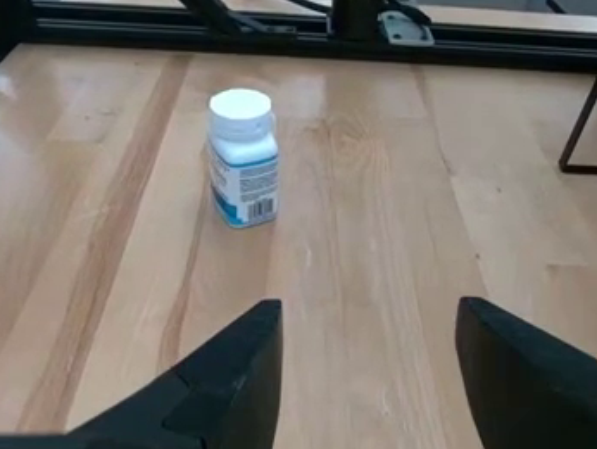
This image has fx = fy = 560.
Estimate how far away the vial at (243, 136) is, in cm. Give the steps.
True size ~ 9.3 cm
Opposite edges: (243, 88), (243, 227)
Size in the image = 227 - 88 = 139 px
Depth = focal length * true size / size in the image = 560 * 9.3 / 139 = 37.5 cm
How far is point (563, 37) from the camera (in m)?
0.635
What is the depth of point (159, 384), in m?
0.070
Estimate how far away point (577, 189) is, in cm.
44.9
